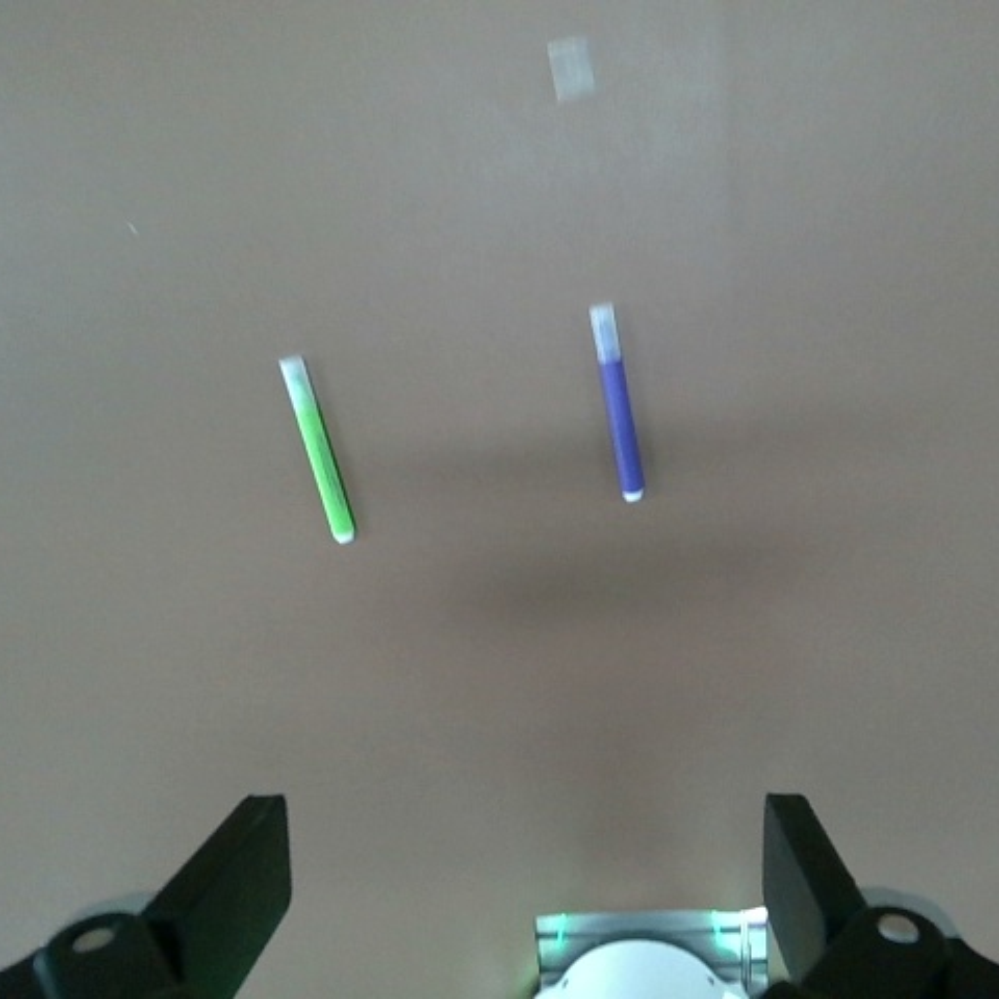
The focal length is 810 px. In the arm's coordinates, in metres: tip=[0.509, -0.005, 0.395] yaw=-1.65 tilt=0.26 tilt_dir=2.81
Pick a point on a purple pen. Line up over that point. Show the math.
Purple pen: at (621, 404)
Spot straight below the gripper: (601, 400)
Error right in the image ~ 0.013 m
Error up in the image ~ -0.002 m
Image right, in the arm's axes = (cos(yaw), sin(yaw)) = (cos(-1.65), sin(-1.65)) = (-0.079, -0.997)
Image up, in the arm's axes = (-sin(yaw), cos(yaw)) = (0.997, -0.079)
Move = error right * image right + error up * image up = 0.013 * (-0.079, -0.997) + (-0.002) * (0.997, -0.079) = (-0.003, -0.013) m
New position = tip + move = (0.509, -0.005) + (-0.003, -0.013) = (0.506, -0.018) m
Length of the move = sqrt((-0.003)**2 + (-0.013)**2) = 0.013 m
Lined up already (within 0.02 m)? 0.013 < 0.02, so yes
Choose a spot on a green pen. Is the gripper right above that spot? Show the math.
Green pen: at (317, 448)
Spot straight below the gripper: (601, 400)
Error right in the image ~ -0.196 m
Error up in the image ~ -0.030 m
Image right, in the arm's axes = (cos(yaw), sin(yaw)) = (cos(-1.65), sin(-1.65)) = (-0.079, -0.997)
Image up, in the arm's axes = (-sin(yaw), cos(yaw)) = (0.997, -0.079)
Move = error right * image right + error up * image up = -0.196 * (-0.079, -0.997) + (-0.030) * (0.997, -0.079) = (-0.014, 0.198) m
New position = tip + move = (0.509, -0.005) + (-0.014, 0.198) = (0.495, 0.193) m
Length of the move = sqrt((-0.014)**2 + 0.198**2) = 0.198 m
Lined up (within 0.02 m)? 0.198 >= 0.02, so no
